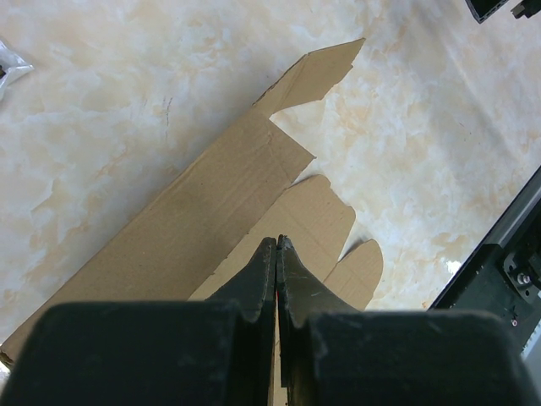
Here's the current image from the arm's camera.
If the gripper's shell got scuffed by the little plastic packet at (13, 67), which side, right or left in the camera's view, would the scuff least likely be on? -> right
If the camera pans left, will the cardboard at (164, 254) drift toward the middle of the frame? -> yes
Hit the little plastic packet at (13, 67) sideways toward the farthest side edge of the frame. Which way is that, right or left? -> right
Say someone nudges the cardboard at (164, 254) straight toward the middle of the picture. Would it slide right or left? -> right
